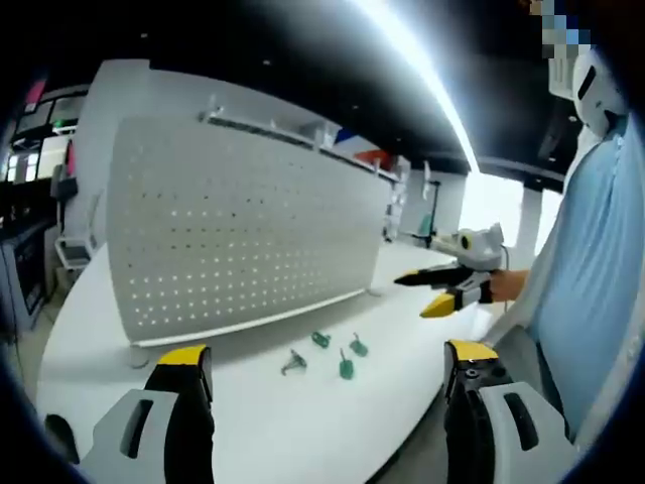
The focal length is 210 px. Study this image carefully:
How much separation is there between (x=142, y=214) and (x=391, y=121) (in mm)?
3892

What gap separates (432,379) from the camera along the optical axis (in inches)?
12.06

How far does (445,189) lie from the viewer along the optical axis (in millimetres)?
4594

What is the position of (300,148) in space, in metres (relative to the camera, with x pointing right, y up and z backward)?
(-0.048, 0.193, -0.392)

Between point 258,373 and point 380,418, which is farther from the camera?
point 258,373

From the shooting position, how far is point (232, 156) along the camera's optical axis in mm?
303

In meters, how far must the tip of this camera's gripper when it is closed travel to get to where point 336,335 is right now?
0.344

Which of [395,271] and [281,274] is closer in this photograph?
[281,274]

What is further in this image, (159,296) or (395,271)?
(395,271)

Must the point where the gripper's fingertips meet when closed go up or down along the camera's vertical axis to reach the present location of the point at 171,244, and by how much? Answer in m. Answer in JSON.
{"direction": "up", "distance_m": 0.053}

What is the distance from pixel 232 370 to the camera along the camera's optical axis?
0.914 ft

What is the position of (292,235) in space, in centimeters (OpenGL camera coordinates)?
(-6.7, 2.3, -43.8)

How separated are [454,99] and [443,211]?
10.103 feet

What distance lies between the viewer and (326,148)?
2.890m

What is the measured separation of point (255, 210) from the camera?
362mm

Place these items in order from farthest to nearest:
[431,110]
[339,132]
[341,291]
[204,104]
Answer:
1. [339,132]
2. [431,110]
3. [204,104]
4. [341,291]

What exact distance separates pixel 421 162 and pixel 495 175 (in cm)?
193.8

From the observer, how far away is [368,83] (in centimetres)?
216.5

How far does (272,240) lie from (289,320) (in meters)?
0.192

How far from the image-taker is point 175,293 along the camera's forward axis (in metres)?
0.287

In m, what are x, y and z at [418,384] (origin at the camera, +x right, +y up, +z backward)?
(0.166, -0.245, -0.296)

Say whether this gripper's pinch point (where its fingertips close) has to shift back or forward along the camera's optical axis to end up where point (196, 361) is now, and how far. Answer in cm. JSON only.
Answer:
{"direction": "back", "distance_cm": 4.9}

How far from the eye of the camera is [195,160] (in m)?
0.261

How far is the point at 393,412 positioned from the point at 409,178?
5455 mm

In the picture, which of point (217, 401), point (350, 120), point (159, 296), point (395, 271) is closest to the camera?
point (217, 401)

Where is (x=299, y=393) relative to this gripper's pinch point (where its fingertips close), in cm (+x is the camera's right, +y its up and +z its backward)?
(-3.5, -16.9, -14.0)

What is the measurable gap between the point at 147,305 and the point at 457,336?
690mm
